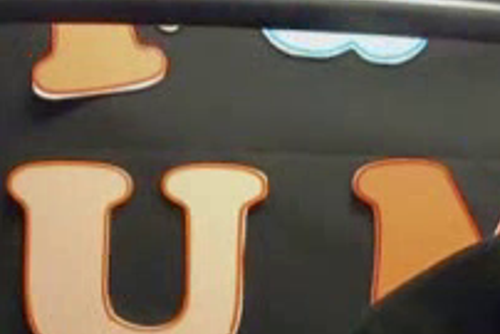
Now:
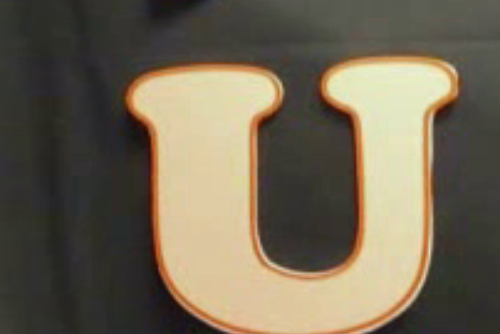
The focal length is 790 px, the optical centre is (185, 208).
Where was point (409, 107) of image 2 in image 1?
[229, 203]
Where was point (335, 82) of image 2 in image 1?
[172, 181]
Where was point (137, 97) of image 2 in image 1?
[15, 183]
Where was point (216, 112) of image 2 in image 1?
[78, 199]
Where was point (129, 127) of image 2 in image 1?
[8, 206]
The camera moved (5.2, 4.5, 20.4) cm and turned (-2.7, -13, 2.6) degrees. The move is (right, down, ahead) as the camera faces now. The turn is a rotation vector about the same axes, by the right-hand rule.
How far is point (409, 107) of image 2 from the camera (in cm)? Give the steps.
Same point in image 1: (229, 203)
Lens distortion: too large to triangulate
Depth: about 67.8 cm
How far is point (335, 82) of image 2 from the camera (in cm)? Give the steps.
Same point in image 1: (172, 181)
Lens distortion: too large to triangulate
Depth: about 69.0 cm
